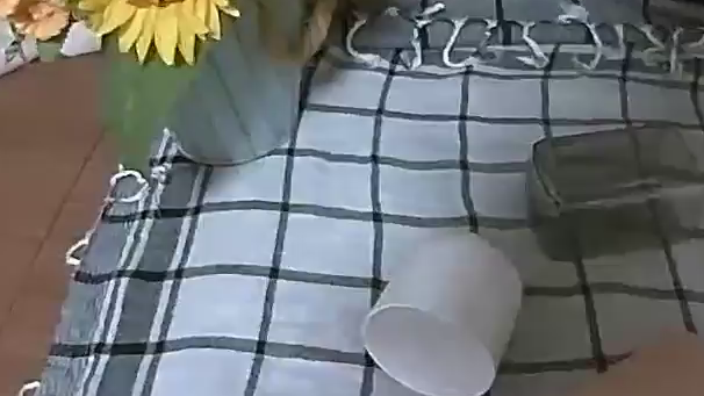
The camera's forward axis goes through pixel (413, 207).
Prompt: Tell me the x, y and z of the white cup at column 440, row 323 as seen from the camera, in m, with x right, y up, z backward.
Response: (0.014, -0.048, -0.323)

